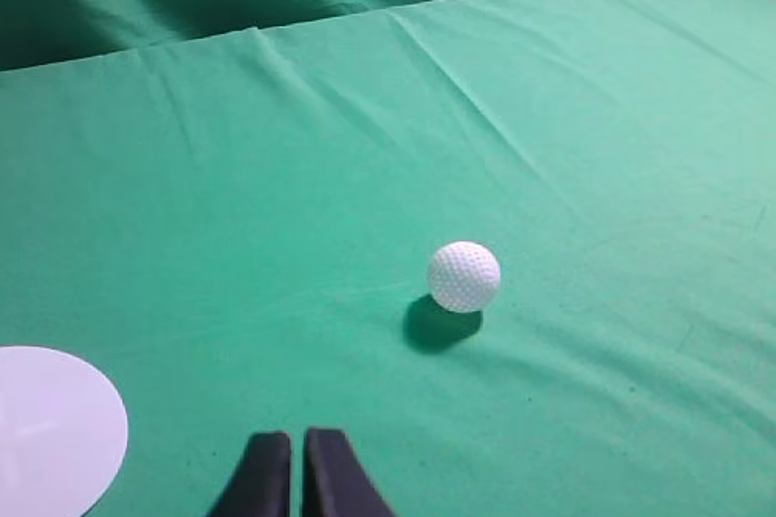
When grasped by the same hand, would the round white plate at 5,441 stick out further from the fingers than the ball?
Yes
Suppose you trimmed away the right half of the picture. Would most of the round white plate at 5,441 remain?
Yes
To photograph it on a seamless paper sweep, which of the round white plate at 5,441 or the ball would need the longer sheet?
The round white plate
